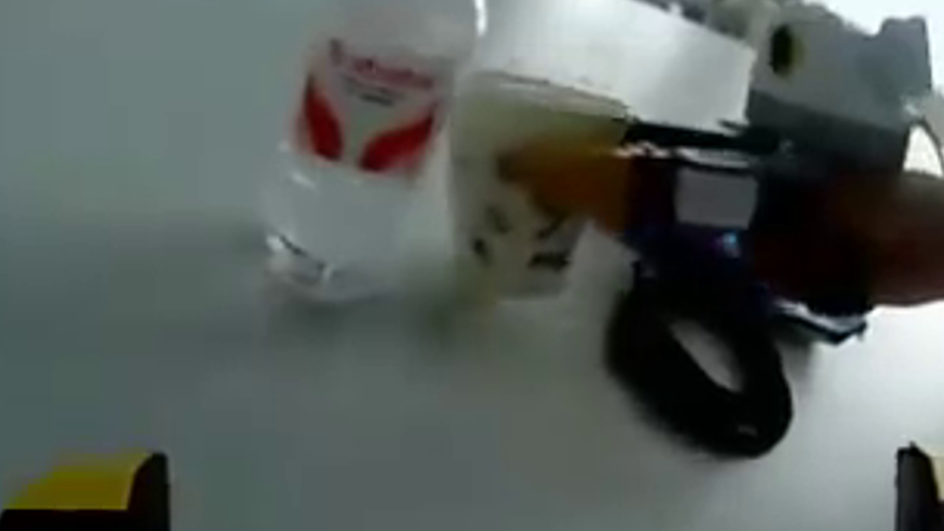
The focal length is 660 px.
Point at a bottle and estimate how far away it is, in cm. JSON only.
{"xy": [405, 29], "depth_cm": 20.2}
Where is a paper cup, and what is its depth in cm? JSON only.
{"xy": [517, 246], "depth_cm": 27.1}
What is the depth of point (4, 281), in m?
0.183
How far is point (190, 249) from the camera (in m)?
0.243
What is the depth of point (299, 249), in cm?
24.2
